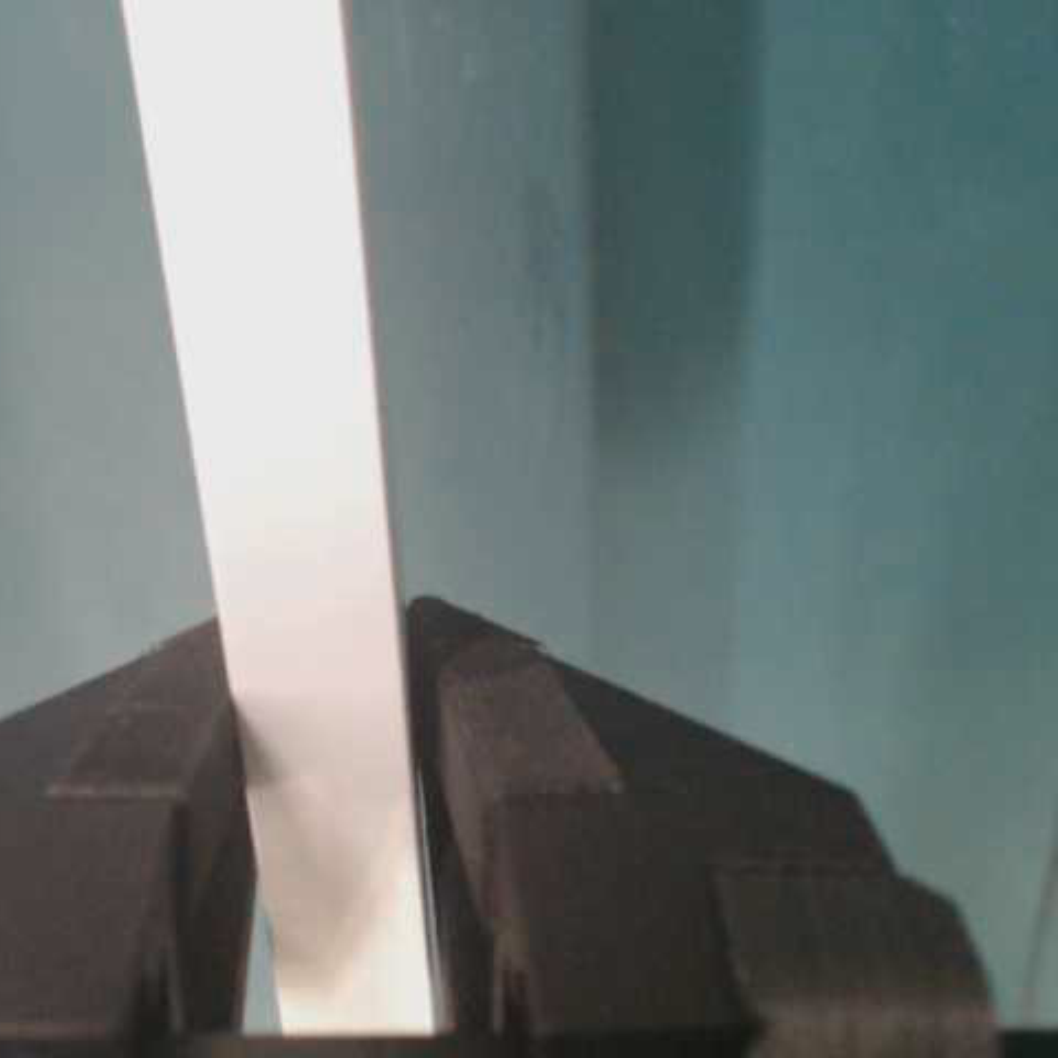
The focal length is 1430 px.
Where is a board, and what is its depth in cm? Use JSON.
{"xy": [261, 331], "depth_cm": 11.0}
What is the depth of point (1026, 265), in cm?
29.3
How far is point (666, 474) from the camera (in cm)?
31.9
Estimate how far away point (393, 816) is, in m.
0.13
